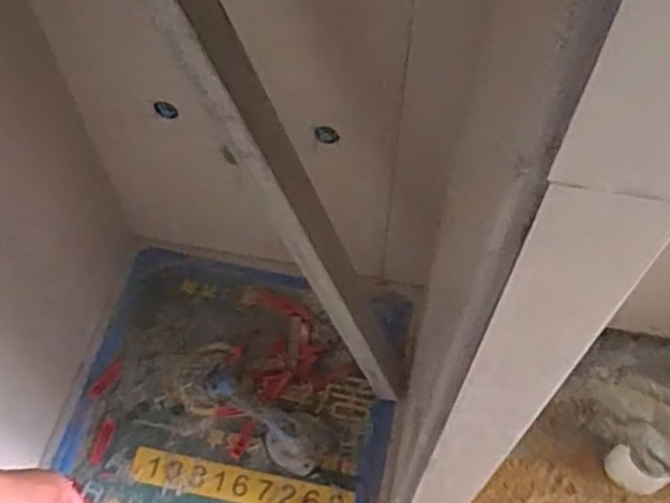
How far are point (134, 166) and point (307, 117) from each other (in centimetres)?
39.2

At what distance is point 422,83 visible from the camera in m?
1.195

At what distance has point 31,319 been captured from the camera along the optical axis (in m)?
1.408

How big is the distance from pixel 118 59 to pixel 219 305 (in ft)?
2.003

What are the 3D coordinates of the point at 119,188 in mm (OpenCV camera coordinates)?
(-450, -132, 1498)

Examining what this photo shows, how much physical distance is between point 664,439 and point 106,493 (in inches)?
41.15

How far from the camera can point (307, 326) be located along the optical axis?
154.7cm

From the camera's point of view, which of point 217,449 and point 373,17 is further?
point 217,449

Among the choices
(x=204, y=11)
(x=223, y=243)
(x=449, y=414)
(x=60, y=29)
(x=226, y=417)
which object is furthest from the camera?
(x=223, y=243)

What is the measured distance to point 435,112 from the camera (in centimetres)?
123.5

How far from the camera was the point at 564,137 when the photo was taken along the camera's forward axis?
0.333 metres

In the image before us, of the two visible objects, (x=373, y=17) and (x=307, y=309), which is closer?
(x=373, y=17)

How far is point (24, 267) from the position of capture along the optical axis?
137.0cm

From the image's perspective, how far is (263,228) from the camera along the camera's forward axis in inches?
61.34

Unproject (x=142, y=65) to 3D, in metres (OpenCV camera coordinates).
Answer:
(-0.306, -0.295, 1.140)

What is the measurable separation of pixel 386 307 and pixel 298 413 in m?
0.317

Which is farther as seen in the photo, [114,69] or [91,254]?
[91,254]

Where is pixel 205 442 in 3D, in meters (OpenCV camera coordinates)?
(-0.260, 0.383, 1.433)

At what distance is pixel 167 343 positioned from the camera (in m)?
1.520

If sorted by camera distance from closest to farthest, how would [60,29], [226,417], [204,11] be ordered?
1. [204,11]
2. [60,29]
3. [226,417]

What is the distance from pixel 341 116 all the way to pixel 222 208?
1.252 feet

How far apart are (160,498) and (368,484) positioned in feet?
1.320

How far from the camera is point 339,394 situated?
1487 mm
